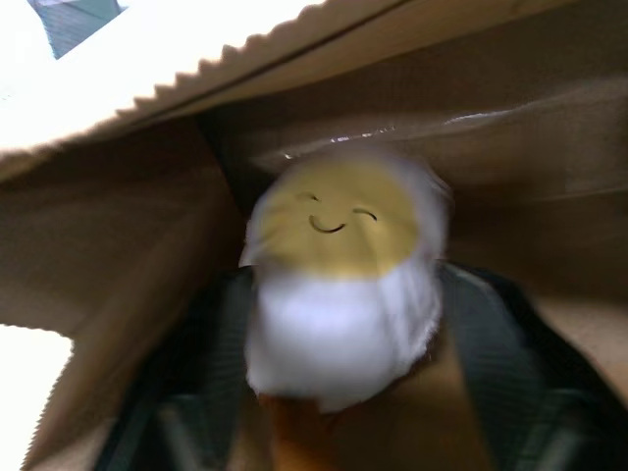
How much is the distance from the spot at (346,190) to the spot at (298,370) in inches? ~2.1 inches.
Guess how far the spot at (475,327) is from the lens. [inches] ~3.3 inches.
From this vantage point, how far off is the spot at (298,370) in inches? ~4.2 inches.
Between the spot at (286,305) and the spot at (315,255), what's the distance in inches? ~0.6 inches.
